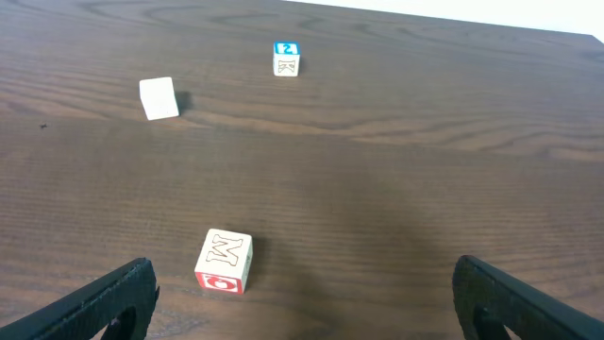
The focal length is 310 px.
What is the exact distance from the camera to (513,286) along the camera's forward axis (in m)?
0.073

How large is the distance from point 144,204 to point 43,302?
86 millimetres

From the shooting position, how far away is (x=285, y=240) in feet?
0.778

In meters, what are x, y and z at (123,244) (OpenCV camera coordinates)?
(-0.129, 0.055, 0.222)

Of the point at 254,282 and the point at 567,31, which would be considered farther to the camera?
the point at 567,31

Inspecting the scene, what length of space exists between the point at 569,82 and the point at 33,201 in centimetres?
65.3

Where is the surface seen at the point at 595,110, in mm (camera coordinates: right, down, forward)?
(390, -77, 400)

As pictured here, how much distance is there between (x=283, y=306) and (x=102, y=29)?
43.3 centimetres

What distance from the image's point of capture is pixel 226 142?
29.9cm

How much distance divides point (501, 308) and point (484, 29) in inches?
23.80

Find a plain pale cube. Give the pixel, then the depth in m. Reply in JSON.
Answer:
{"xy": [159, 99], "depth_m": 0.300}

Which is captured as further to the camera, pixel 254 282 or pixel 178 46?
pixel 178 46

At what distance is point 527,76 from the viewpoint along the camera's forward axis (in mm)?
443

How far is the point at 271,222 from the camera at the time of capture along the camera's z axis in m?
0.246

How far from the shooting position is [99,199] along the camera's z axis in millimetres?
244

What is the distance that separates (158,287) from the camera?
20.5 cm

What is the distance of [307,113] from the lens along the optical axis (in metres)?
0.337

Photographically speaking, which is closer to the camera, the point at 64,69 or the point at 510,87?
the point at 64,69
